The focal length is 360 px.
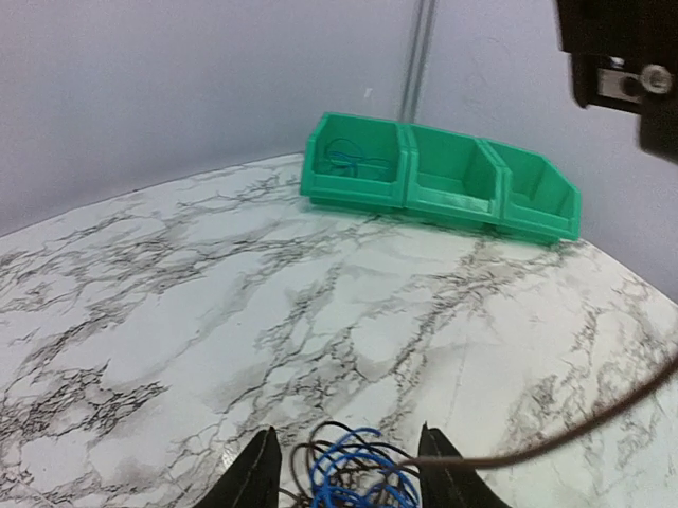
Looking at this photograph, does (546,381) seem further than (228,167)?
No

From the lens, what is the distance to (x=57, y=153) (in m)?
0.35

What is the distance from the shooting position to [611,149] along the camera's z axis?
0.43 m

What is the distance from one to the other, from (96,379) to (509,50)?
0.72 metres

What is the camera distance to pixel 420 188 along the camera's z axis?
0.40 m

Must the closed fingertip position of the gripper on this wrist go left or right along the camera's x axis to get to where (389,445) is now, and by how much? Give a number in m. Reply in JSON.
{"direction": "right", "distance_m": 0.027}

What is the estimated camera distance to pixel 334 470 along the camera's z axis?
190 mm

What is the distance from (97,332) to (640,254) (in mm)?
699

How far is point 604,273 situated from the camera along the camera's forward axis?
39.6 centimetres

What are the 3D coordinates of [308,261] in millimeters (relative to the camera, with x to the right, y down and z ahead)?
(-36, 1, 347)

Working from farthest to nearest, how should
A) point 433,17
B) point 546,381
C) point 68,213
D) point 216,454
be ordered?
point 433,17
point 68,213
point 546,381
point 216,454

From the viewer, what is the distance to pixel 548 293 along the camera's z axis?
34.9 cm

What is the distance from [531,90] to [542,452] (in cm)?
55.0

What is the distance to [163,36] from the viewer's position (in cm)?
36.0

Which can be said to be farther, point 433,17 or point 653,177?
point 433,17

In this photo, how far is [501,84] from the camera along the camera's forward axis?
54.2 cm

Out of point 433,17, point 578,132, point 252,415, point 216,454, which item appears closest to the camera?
point 216,454

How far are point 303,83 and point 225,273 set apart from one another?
38.0 cm

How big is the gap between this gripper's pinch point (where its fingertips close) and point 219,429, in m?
0.15

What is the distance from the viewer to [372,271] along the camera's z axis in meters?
0.35

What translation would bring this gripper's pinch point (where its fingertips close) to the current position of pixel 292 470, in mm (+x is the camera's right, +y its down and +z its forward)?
(-33, 72, 95)

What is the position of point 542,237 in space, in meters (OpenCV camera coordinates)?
(0.260, -0.031, 0.423)

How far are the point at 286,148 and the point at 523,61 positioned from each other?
44.3 cm

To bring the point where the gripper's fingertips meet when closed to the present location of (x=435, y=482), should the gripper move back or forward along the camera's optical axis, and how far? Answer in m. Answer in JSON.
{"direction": "back", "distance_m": 0.020}

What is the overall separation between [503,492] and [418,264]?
236mm

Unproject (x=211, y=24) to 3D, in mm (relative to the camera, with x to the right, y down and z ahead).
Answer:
(-183, -322, 391)
